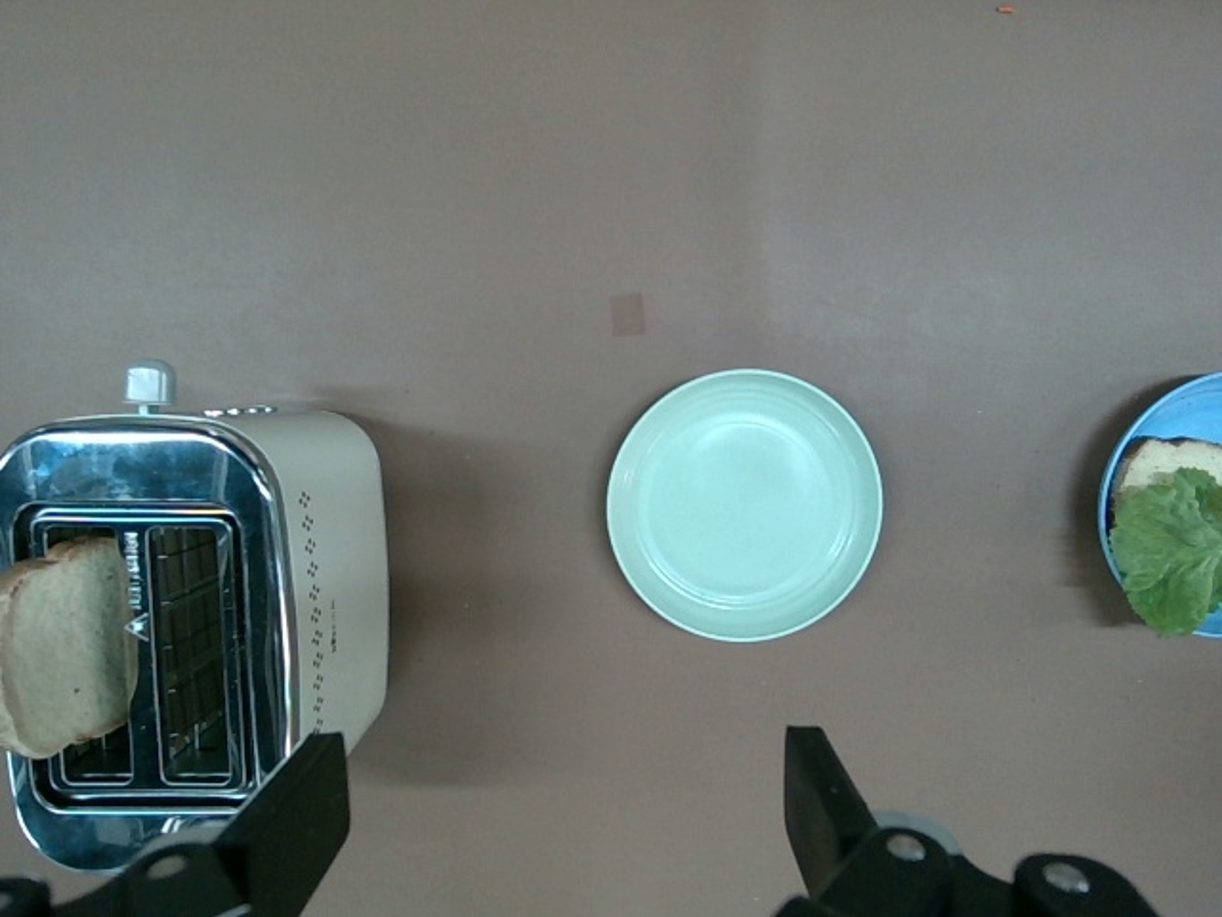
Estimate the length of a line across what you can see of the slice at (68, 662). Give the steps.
True span ≈ 10.2 cm
Opposite edges: (68, 543), (68, 746)
Span in the image = 746 - 543 = 203 px
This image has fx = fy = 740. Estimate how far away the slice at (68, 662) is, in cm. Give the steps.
Depth = focal length * true span / span in the image = 740 * 10.2 / 203 = 37.2 cm
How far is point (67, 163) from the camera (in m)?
0.529
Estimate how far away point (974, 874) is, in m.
0.105
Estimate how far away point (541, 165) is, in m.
0.532
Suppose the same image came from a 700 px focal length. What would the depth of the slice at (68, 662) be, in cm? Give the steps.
Depth = focal length * true span / span in the image = 700 * 10.2 / 203 = 35.2 cm
